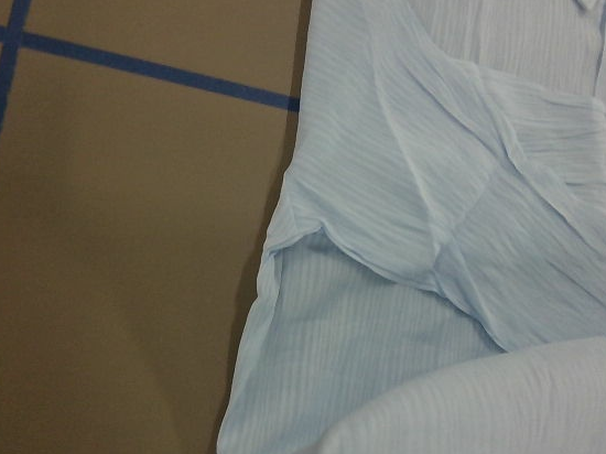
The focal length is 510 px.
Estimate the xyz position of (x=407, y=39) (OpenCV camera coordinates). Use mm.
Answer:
(76, -138, 379)

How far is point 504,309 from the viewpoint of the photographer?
38.0 centimetres

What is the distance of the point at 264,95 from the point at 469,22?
6.94 inches

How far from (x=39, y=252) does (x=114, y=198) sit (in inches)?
2.06

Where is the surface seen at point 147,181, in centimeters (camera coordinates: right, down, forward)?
(-9.7, -2.8, 31.5)

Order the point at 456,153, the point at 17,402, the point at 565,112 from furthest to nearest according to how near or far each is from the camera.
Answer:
the point at 565,112 → the point at 456,153 → the point at 17,402

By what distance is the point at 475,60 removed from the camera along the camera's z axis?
395 mm

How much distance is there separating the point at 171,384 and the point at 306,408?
0.287ft

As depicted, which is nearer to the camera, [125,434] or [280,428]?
[125,434]

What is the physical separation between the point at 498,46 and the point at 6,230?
370 mm

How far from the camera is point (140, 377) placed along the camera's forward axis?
0.302 m

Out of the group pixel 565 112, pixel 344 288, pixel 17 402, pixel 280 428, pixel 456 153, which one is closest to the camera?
pixel 17 402

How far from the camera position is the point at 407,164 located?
0.366 m

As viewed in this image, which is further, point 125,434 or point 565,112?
point 565,112

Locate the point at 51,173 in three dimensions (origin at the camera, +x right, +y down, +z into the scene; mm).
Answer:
(-149, -32, 299)

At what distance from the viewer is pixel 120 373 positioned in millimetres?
299

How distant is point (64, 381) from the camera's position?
289mm

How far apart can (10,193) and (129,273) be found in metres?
0.082

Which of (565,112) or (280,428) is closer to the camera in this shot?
(280,428)

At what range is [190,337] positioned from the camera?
31.2 cm

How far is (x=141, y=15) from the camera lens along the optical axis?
324mm

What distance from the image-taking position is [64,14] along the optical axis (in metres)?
0.309

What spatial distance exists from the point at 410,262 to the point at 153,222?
176 millimetres
